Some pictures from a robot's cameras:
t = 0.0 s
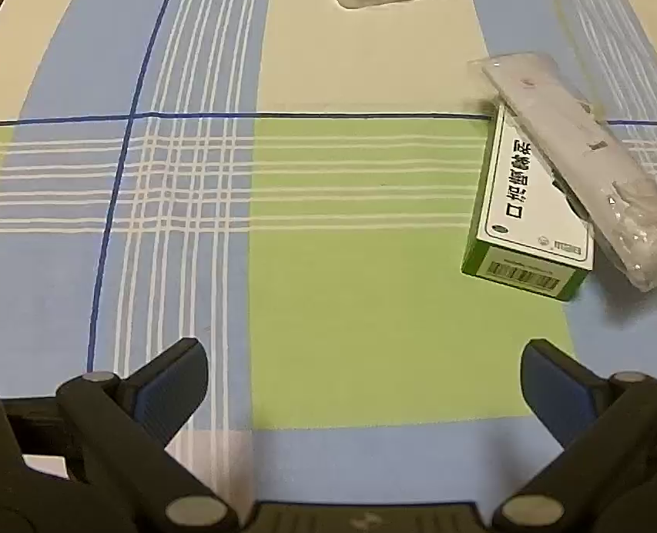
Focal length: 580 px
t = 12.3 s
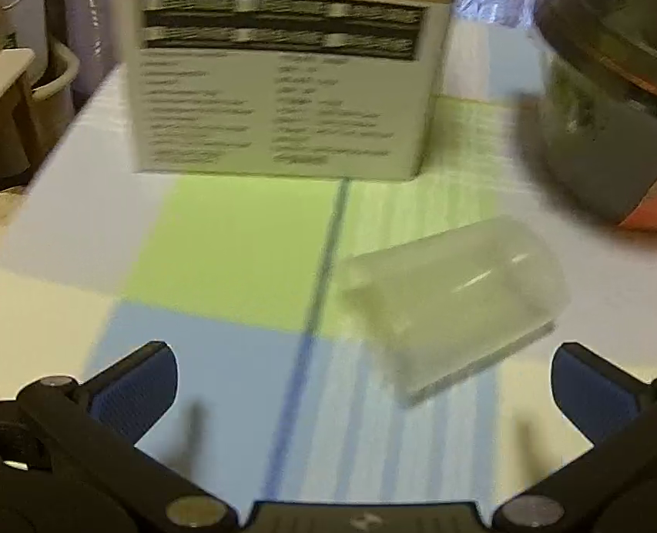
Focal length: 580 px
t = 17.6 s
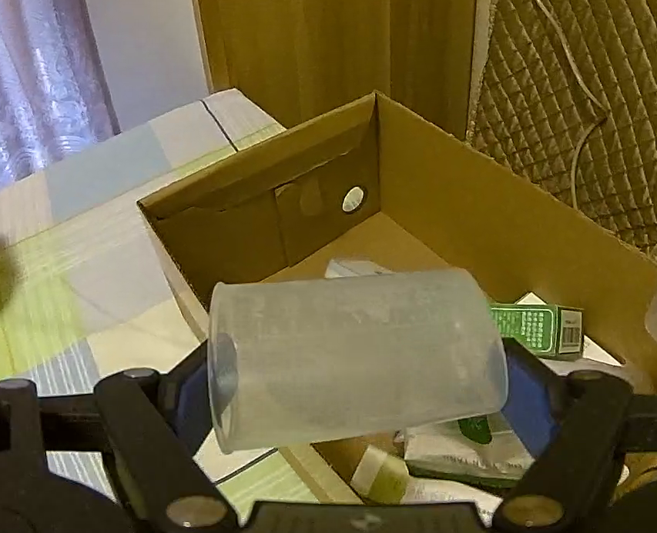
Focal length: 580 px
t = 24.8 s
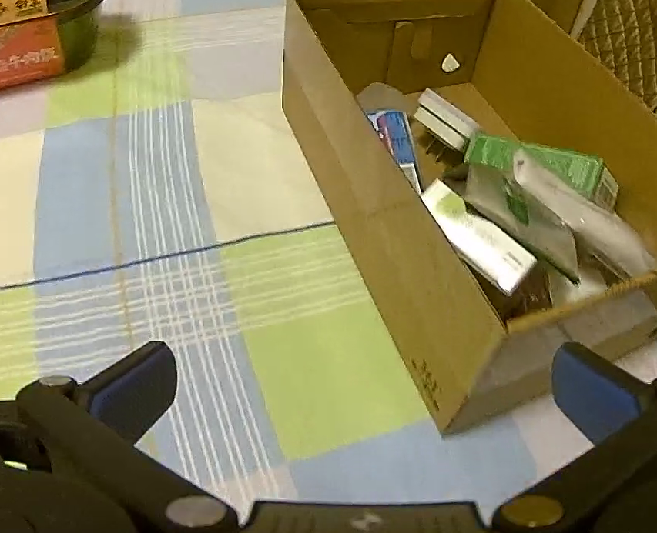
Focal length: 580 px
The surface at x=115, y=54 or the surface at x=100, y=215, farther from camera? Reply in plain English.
The more distant is the surface at x=115, y=54.

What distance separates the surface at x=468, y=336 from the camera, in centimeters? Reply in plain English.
27.3 centimetres from the camera.

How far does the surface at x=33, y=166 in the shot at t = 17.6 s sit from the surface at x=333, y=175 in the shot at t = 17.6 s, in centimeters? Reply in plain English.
129.6 centimetres or so.

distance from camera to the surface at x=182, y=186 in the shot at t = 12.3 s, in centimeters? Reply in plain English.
The camera is 25.0 centimetres from the surface at x=182, y=186 in the shot at t = 12.3 s.

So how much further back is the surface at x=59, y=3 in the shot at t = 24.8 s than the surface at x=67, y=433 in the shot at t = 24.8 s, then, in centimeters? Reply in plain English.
Around 36.4 centimetres, I think.

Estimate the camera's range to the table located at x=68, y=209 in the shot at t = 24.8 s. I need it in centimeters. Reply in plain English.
43.0 centimetres.

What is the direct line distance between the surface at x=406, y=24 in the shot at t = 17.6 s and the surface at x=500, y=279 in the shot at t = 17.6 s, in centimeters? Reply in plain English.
About 56.3 centimetres.

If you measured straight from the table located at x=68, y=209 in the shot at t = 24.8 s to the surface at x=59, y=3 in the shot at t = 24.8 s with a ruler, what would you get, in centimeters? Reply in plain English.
My estimate is 19.4 centimetres.

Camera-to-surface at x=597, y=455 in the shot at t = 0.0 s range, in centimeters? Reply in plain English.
Depth: 7.3 centimetres.

